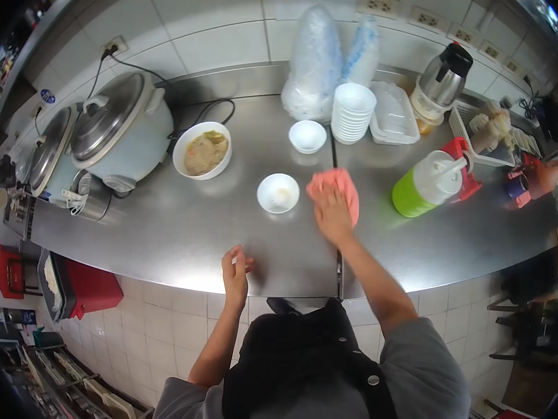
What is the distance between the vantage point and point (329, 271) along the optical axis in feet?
1.77

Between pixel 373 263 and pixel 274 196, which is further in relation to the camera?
pixel 274 196

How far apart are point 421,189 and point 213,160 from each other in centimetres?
55.7

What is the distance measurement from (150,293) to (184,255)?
1.29m

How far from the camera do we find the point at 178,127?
664 millimetres

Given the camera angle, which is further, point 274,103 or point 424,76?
point 274,103

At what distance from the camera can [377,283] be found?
0.40m

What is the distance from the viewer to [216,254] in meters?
0.58

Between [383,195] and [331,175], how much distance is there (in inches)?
7.15

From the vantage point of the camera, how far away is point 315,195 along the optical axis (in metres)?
0.57

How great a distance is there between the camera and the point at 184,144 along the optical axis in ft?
1.98

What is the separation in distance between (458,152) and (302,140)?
532 millimetres

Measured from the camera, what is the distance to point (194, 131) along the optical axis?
2.010 feet

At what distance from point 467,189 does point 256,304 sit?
138.3cm

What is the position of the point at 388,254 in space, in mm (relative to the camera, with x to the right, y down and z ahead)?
(310, 131, 545)

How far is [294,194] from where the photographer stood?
56.1cm

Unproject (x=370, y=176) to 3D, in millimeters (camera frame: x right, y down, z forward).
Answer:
(293, -106, 635)

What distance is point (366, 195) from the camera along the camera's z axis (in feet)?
2.03

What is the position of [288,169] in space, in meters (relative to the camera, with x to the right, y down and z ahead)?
(0.031, -0.124, 0.659)

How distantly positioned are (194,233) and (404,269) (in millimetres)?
623
